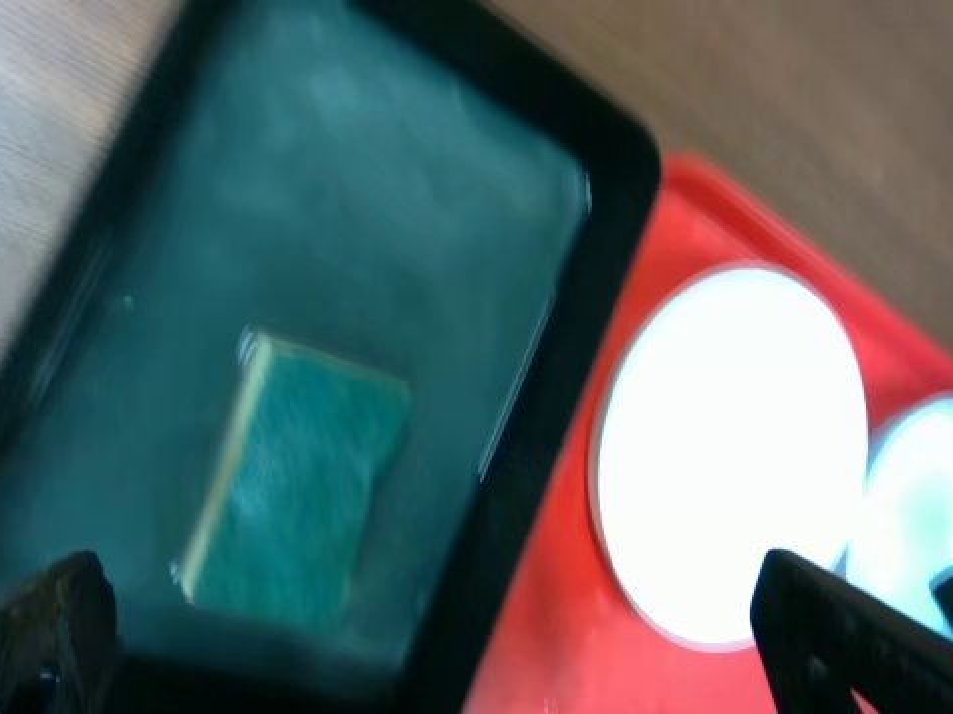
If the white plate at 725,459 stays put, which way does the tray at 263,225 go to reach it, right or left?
Right
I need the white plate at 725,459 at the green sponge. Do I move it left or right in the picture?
Left
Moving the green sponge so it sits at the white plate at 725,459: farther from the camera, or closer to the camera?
Farther
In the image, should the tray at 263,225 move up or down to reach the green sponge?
Down
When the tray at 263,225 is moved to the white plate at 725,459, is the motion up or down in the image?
Down
